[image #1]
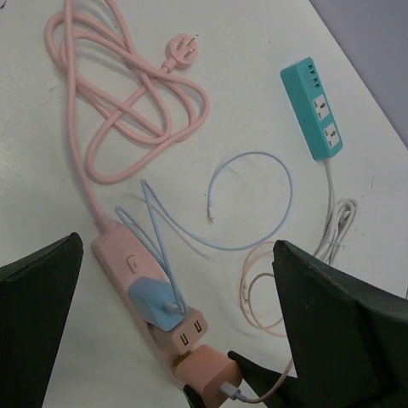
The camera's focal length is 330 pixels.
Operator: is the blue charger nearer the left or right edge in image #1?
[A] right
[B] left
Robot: [A] right
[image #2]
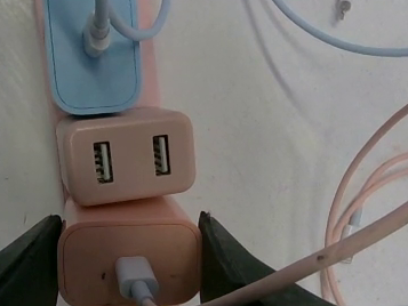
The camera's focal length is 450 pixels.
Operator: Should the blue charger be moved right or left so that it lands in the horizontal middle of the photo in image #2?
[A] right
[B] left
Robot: [A] right
